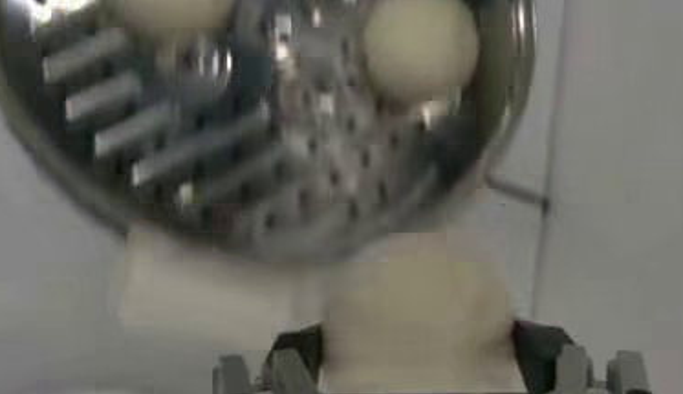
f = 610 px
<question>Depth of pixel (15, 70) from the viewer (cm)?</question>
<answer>Depth: 31.8 centimetres.</answer>
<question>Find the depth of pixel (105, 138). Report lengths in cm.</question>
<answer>I'd say 33.1 centimetres.</answer>
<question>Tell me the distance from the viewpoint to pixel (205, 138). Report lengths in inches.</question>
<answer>It's roughly 13.8 inches from the lens.</answer>
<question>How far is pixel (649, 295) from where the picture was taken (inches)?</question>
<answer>Maybe 18.4 inches.</answer>
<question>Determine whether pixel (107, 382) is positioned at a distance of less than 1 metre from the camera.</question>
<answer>yes</answer>
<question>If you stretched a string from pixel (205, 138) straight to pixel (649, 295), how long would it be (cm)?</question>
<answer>It's about 36.3 centimetres.</answer>
